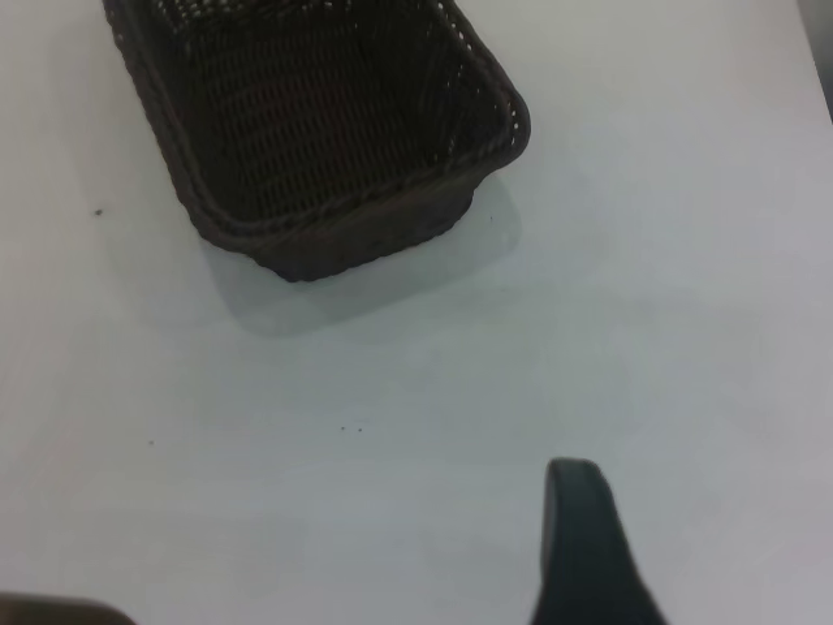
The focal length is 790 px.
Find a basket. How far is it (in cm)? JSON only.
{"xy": [327, 132], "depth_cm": 55.7}
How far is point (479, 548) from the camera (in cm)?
42.3
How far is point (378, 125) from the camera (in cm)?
56.2
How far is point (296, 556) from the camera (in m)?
0.418
